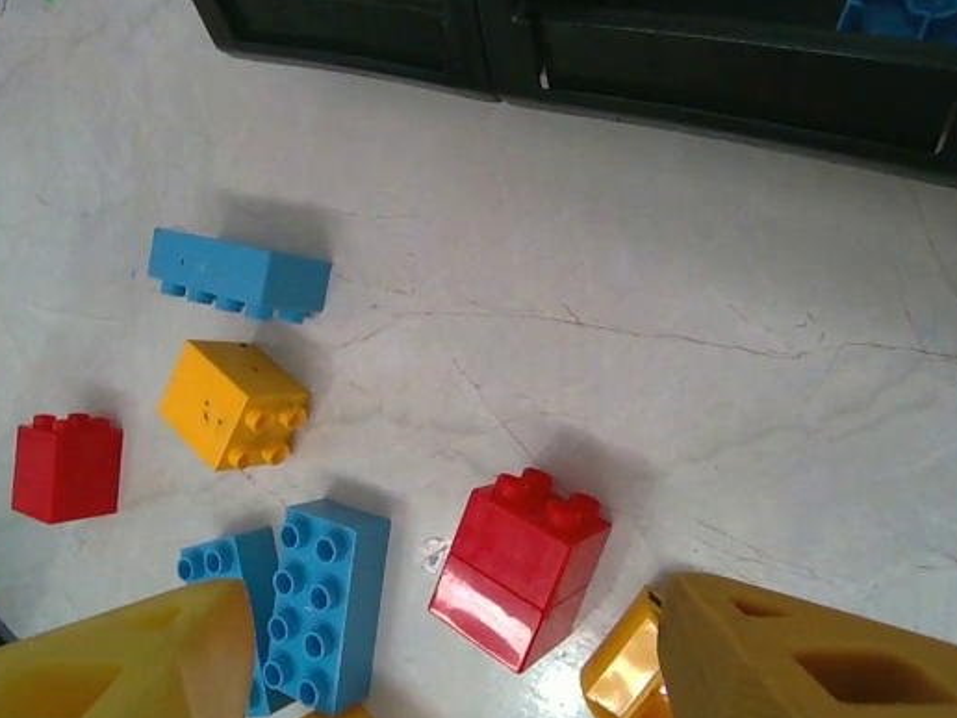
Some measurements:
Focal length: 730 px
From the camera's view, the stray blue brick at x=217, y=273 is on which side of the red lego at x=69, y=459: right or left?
right
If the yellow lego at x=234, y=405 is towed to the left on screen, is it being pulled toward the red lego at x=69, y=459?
yes
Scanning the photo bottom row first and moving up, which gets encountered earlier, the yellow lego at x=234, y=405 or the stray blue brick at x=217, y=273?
the yellow lego
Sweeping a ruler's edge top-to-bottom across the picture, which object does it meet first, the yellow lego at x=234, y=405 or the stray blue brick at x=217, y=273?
the stray blue brick
